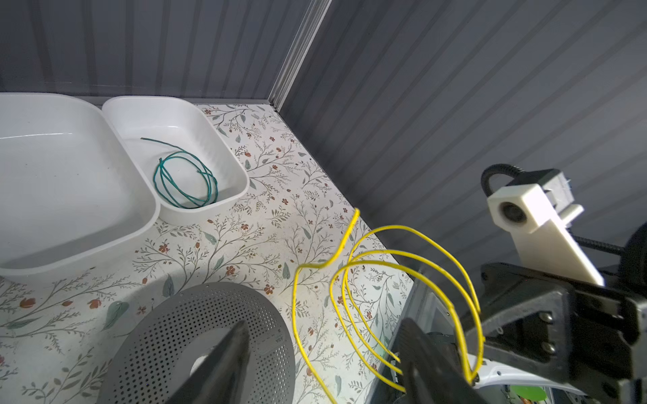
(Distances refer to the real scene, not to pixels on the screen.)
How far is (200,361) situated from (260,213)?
11.04 inches

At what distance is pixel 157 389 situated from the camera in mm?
226

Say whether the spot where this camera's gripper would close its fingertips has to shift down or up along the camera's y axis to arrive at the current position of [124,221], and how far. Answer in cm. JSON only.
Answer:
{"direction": "up", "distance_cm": 2.4}

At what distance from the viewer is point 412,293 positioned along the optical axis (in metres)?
0.634

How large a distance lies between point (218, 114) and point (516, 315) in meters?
0.672

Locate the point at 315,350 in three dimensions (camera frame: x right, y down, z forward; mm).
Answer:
(-15, 245, 401)

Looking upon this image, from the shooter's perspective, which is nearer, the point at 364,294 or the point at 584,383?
the point at 584,383

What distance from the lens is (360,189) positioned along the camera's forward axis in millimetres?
744

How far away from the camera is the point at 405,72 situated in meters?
0.571

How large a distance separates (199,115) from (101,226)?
25.9 centimetres

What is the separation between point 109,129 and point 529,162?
78.8 centimetres

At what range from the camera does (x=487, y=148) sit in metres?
0.525

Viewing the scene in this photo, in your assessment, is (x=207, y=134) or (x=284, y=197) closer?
(x=207, y=134)

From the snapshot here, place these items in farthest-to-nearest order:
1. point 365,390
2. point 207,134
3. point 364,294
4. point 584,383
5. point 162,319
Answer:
point 364,294, point 207,134, point 365,390, point 162,319, point 584,383

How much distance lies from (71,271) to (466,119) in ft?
2.400

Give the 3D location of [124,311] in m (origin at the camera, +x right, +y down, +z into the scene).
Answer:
(-0.259, 0.132, 0.294)

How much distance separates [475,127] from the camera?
525mm

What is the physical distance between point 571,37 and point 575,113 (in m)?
0.127

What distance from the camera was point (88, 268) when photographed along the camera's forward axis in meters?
0.290

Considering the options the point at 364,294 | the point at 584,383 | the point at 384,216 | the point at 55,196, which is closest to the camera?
the point at 584,383

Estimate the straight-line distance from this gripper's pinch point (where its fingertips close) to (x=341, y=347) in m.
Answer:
0.396

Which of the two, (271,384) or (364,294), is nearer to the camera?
(271,384)

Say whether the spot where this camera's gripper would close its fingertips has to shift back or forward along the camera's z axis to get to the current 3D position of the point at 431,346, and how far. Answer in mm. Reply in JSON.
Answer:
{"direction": "back", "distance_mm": 18}

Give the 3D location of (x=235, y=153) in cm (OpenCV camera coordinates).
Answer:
(-21.7, -11.2, 55.8)

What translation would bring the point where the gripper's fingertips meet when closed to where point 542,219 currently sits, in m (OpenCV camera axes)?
(0.165, -0.039, 0.077)

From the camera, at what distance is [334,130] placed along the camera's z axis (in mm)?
734

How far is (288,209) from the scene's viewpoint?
55.0cm
